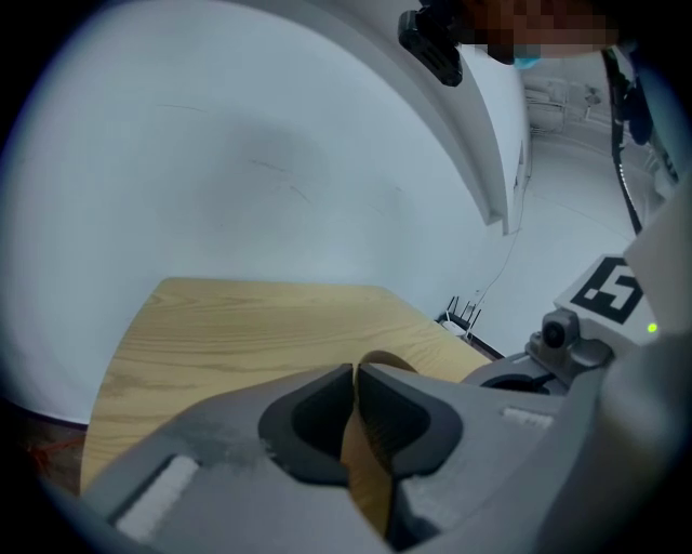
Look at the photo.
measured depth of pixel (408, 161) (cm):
40.3
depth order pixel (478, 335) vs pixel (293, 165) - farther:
pixel (478, 335)
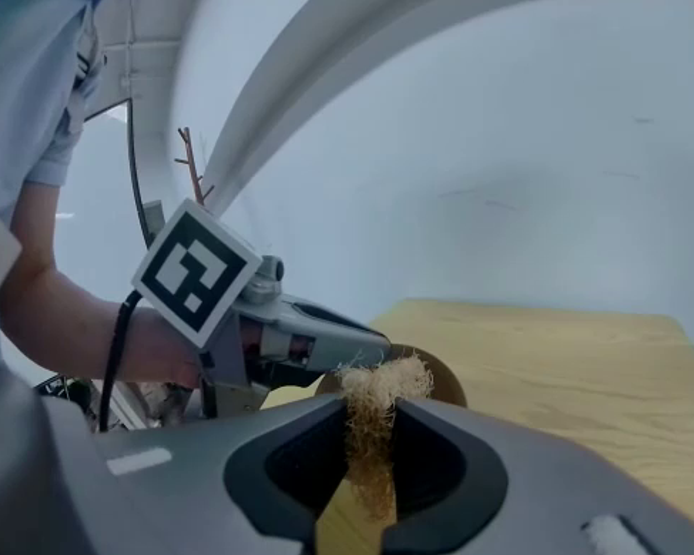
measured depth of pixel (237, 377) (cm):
11.8
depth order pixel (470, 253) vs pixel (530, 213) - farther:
pixel (470, 253)
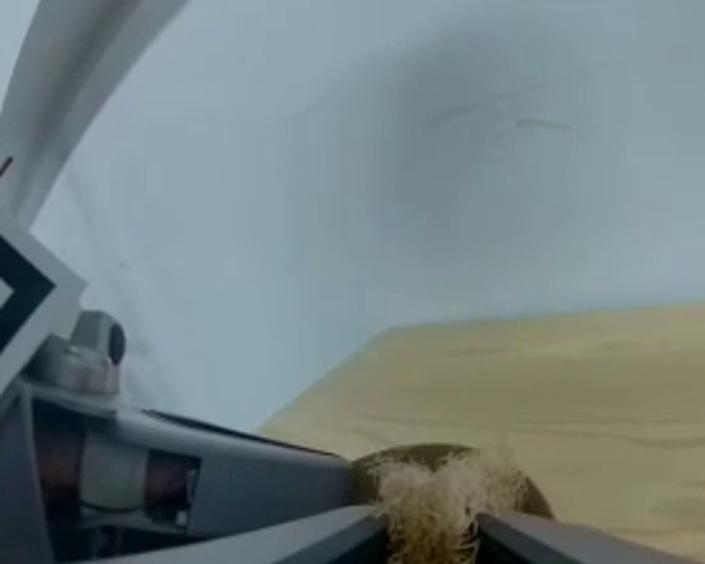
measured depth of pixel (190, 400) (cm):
92.3
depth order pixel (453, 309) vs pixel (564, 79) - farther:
pixel (453, 309)
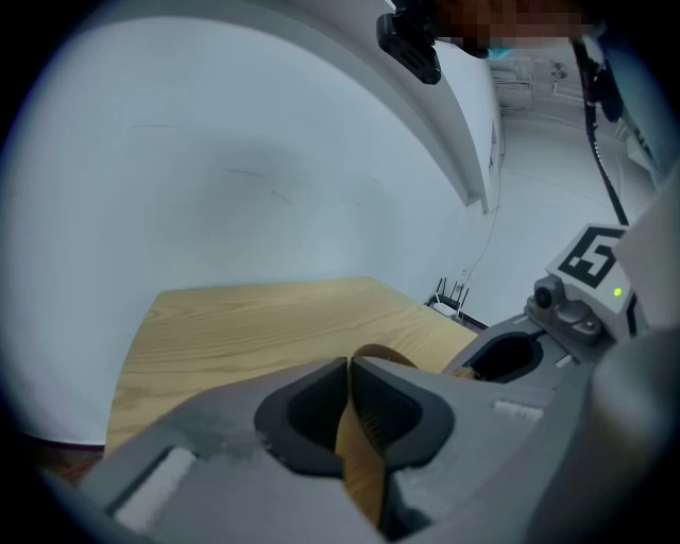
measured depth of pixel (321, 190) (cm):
35.8
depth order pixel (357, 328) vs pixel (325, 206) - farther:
pixel (325, 206)
